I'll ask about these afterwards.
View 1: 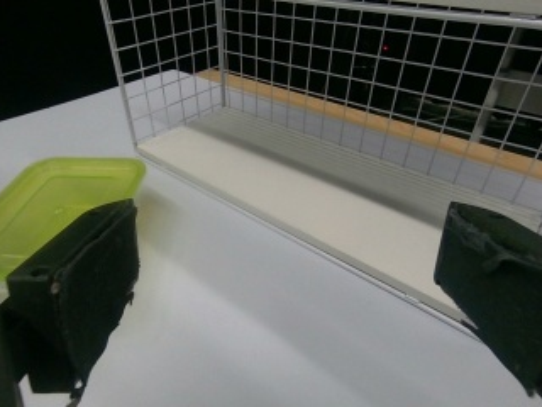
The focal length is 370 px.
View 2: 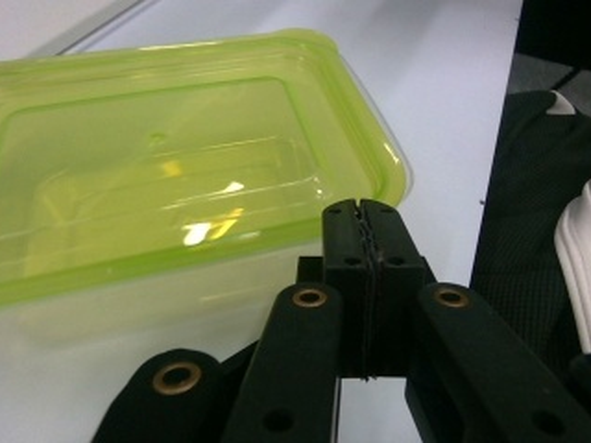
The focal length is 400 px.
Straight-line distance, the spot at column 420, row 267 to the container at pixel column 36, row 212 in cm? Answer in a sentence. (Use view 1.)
The real-world distance between the spot at column 420, row 267 and the container at pixel column 36, row 212 is approximately 31.5 centimeters.
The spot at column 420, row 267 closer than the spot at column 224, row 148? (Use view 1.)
yes
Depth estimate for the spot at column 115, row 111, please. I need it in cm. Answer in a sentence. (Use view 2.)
The depth of the spot at column 115, row 111 is 22.2 centimeters.
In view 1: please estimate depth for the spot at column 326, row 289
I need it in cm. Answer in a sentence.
From where the picture was taken, the spot at column 326, row 289 is about 28.2 centimeters away.
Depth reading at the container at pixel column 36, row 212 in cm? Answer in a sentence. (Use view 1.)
The container at pixel column 36, row 212 appears at a camera distance of 30.0 centimeters.
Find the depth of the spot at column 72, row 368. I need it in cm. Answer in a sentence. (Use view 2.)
Along the camera's viewing axis, the spot at column 72, row 368 is 14.0 centimeters out.
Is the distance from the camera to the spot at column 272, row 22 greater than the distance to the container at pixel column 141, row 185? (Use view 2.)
yes
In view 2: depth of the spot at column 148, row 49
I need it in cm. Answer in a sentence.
The estimated depth of the spot at column 148, row 49 from the camera is 24.1 centimeters.
